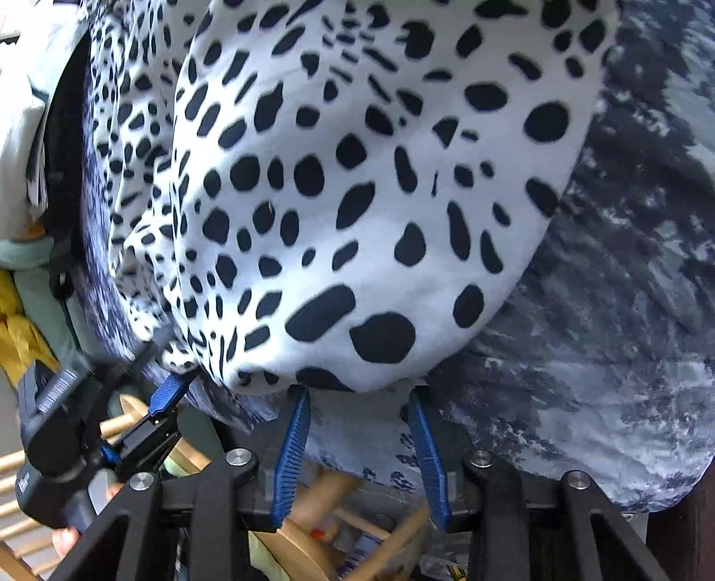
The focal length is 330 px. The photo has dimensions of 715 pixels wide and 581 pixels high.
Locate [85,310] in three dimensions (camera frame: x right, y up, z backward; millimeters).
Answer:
(-458, -2, -414)

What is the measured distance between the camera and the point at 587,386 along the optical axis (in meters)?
0.101

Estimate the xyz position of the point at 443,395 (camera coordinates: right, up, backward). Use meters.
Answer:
(0.035, -0.037, -0.135)

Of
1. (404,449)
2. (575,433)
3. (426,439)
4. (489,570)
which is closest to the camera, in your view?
(489,570)

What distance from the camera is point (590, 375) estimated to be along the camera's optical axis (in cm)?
10.0

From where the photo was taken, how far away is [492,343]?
0.383ft

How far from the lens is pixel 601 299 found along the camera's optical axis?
3.53 inches

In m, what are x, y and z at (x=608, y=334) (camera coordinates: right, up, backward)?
(0.085, -0.009, -0.092)

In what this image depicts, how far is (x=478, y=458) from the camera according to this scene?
65 millimetres

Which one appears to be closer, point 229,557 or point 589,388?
point 229,557

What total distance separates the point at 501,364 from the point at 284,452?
0.285 ft

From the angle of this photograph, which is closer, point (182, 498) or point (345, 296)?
point (182, 498)

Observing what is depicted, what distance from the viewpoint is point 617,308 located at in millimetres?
87

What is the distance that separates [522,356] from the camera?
11.2cm

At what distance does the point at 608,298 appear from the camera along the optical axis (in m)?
0.088

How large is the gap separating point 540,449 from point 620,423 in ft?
0.125

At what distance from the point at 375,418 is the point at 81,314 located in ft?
1.862

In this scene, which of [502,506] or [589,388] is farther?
[589,388]

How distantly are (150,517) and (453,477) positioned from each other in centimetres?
6.1

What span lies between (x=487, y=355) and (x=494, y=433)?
0.039 meters

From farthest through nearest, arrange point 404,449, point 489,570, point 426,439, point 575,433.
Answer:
point 404,449 > point 575,433 > point 426,439 > point 489,570

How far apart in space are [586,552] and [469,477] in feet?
0.102

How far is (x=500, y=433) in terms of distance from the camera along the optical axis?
0.128m
